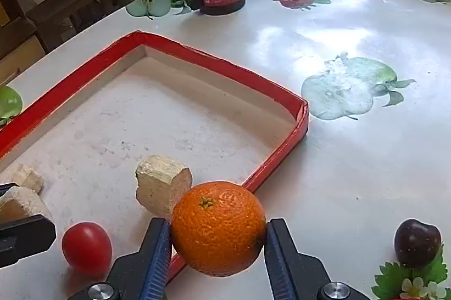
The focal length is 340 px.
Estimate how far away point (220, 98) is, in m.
0.278
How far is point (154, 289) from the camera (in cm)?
8.9
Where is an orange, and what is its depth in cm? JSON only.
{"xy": [217, 228], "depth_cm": 11.2}
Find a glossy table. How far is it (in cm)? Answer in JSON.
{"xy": [399, 147], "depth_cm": 21.7}
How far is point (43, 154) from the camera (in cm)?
27.6
